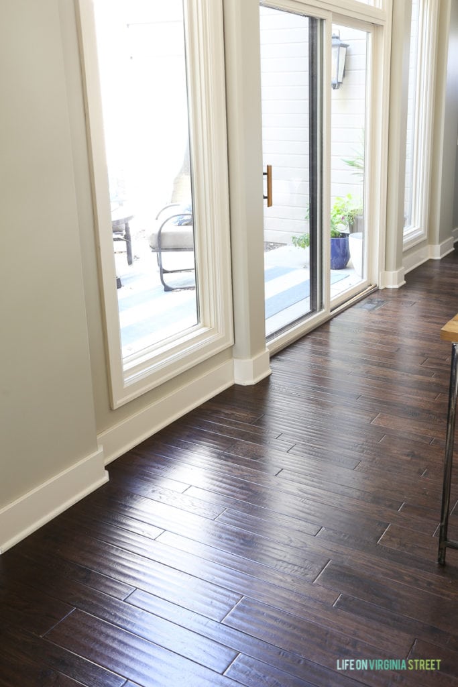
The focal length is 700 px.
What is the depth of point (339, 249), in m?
5.477
